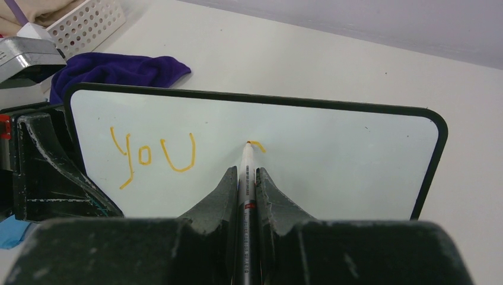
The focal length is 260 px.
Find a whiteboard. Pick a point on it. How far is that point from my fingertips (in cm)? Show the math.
Where the fingertips would meet: pixel (247, 172), depth ≈ 15.0 cm
Whiteboard: pixel (346, 160), depth ≈ 19.6 cm
Ahead = object depth − fingertip depth = 19.6 − 15.0 = 4.6 cm
Right of the fingertips ≈ 7.5 cm
Down from the fingertips ≈ -0.4 cm
Distance = √(ahead² + right² + down²) = √(4.6² + 7.5² + (-0.4)²) = 8.8 cm
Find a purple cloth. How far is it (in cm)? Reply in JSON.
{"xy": [126, 74], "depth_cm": 43.5}
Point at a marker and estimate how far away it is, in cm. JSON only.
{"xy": [247, 264], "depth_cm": 8.6}
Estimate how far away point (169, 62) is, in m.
0.460
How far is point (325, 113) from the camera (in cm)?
18.8
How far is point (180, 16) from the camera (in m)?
0.565
